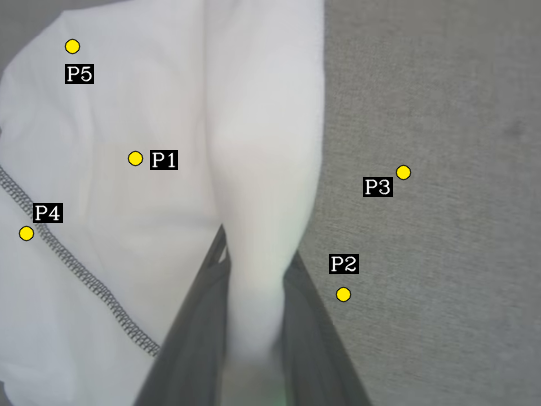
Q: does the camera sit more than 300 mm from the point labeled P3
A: no
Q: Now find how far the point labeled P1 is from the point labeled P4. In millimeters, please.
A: approx. 78 mm
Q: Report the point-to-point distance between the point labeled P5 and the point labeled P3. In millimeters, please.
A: approx. 187 mm
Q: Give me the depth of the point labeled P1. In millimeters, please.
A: approx. 126 mm
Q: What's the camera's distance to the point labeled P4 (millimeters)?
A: approx. 136 mm
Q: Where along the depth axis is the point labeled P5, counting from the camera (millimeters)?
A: approx. 126 mm
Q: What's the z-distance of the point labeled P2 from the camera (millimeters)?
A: approx. 156 mm
